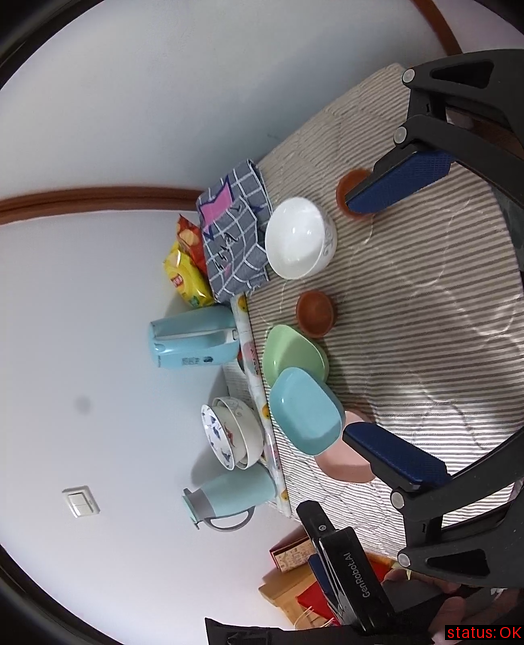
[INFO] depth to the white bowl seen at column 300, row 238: 15.3 inches
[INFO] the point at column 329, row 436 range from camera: 14.0 inches
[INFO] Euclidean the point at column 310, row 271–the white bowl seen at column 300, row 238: 3.4 inches
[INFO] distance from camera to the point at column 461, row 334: 9.2 inches
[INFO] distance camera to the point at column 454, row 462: 9.1 inches
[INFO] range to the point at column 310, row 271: 13.2 inches
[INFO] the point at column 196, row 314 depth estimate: 22.2 inches
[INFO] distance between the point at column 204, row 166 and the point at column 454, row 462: 33.5 inches
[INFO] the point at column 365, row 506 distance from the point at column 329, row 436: 7.7 inches
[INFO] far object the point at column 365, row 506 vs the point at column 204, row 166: the point at column 204, row 166
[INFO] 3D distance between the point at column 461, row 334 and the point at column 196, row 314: 20.7 inches
